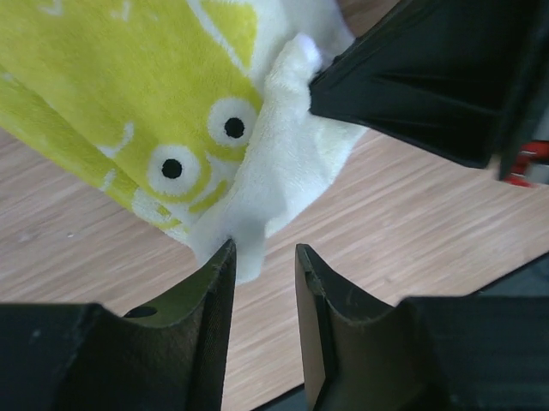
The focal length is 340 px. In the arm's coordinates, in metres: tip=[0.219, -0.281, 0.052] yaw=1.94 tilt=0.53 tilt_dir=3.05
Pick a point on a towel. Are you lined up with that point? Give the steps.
Towel: at (168, 102)
Where the gripper would land: (262, 237)
Gap right in the picture ≈ -0.036 m
Gap up in the picture ≈ 0.060 m
Picture right, in the arm's axes = (cos(yaw), sin(yaw)) = (cos(1.94), sin(1.94)) = (-0.361, 0.933)
Picture up, in the arm's axes = (-sin(yaw), cos(yaw)) = (-0.933, -0.361)
Move = gap right × picture right + gap up × picture up = -0.036 × (-0.361, 0.933) + 0.060 × (-0.933, -0.361) = (-0.043, -0.055) m
New position = tip + move = (0.219, -0.281) + (-0.043, -0.055) = (0.176, -0.336) m
Distance to move = √((-0.043)² + (-0.055)²) = 0.070 m
Lined up (within 0.02 m)? 0.070 ≥ 0.02, so no
